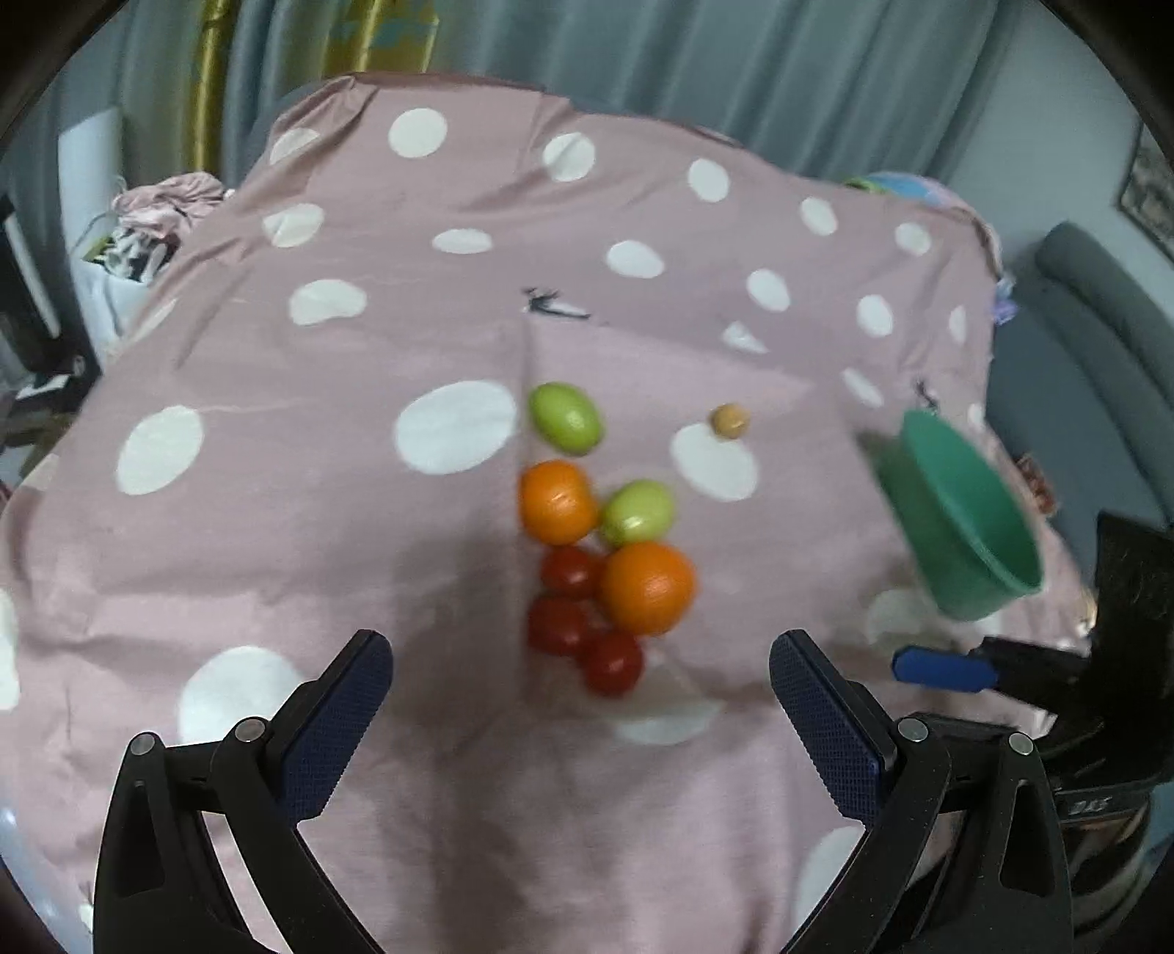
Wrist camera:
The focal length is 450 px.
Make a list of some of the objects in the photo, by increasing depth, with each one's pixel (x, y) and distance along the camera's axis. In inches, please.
- red tomato: [613, 665]; 7.1 in
- red tomato: [558, 625]; 7.3 in
- orange fruit: [646, 588]; 7.6 in
- red tomato: [574, 572]; 8.1 in
- orange fruit: [558, 507]; 8.4 in
- pink cloth: [312, 431]; 9.0 in
- green fruit: [642, 511]; 9.0 in
- green fruit: [563, 414]; 10.3 in
- small brown ball: [728, 421]; 12.7 in

